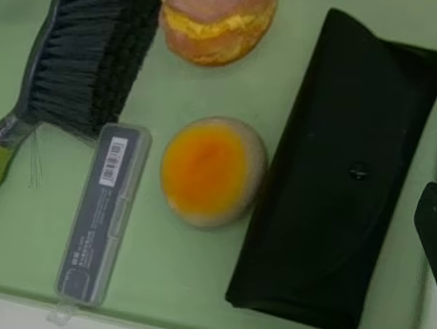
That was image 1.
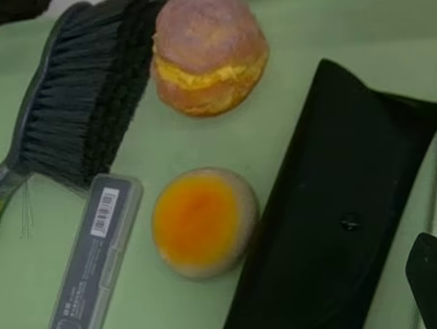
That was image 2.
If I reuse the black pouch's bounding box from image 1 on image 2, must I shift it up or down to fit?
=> down
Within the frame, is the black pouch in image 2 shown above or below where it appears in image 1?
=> below
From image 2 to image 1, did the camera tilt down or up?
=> down
